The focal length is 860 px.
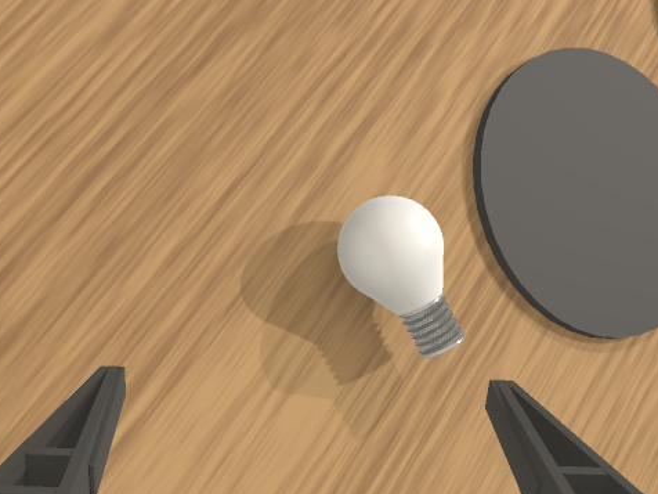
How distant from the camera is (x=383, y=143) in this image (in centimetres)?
26.3

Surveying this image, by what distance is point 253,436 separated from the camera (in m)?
0.226

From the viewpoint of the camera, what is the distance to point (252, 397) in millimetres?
228

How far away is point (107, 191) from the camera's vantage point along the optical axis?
22.0 cm

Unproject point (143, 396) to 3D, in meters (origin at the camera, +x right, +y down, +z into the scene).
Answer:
(-0.047, 0.038, 0.214)

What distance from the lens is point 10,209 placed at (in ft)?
0.681

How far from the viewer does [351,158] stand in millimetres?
256

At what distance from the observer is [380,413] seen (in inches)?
9.66

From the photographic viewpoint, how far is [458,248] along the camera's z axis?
0.268 metres

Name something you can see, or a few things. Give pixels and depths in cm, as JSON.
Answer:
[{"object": "coaster", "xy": [592, 194], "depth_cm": 29.2}, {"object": "bulb", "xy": [401, 267], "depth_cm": 22.6}]
